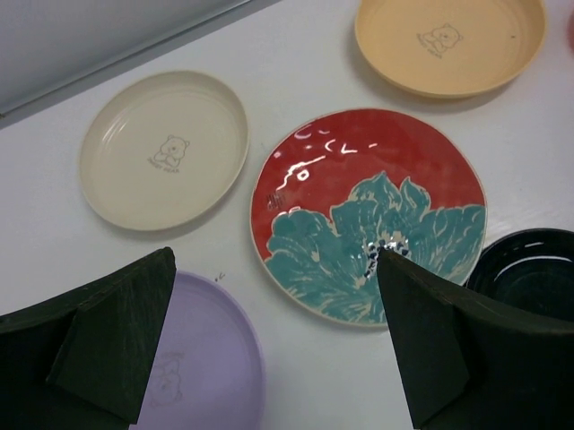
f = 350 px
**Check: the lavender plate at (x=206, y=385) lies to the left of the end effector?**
Yes

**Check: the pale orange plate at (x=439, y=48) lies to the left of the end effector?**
No

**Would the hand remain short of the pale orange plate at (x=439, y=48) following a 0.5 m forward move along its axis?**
No

